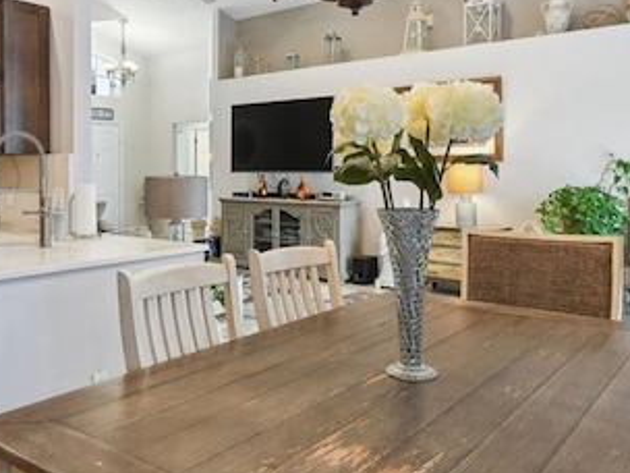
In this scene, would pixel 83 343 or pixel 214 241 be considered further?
pixel 214 241

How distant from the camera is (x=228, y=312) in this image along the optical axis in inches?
72.7

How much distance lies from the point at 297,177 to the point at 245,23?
233 centimetres

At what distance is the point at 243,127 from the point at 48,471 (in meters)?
6.95

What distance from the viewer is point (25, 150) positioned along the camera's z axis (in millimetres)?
3412

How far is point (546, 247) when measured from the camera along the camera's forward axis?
7.79ft

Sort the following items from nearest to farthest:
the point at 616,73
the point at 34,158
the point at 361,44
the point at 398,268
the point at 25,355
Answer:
the point at 398,268 < the point at 25,355 < the point at 34,158 < the point at 616,73 < the point at 361,44

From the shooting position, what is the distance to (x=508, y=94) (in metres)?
5.95

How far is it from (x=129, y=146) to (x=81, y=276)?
7.83 m

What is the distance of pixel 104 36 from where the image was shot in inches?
357

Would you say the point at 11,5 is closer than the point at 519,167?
Yes

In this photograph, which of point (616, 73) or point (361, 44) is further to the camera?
point (361, 44)

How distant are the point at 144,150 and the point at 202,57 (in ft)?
6.26

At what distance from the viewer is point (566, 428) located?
1.21 m

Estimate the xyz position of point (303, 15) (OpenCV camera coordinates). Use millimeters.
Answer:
(-159, -2823, 7487)

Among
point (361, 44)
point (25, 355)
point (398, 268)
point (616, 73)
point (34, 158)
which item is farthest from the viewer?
point (361, 44)

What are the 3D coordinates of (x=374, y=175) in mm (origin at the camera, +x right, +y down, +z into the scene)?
(123, -140, 1354)

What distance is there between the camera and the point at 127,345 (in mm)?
1499

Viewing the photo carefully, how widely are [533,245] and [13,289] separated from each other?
1.91m

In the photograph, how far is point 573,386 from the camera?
1.44 meters

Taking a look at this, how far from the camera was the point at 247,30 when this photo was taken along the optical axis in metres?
8.00

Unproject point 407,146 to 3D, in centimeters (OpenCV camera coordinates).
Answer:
(20, -21, 141)

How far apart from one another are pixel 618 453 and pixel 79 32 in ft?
10.4
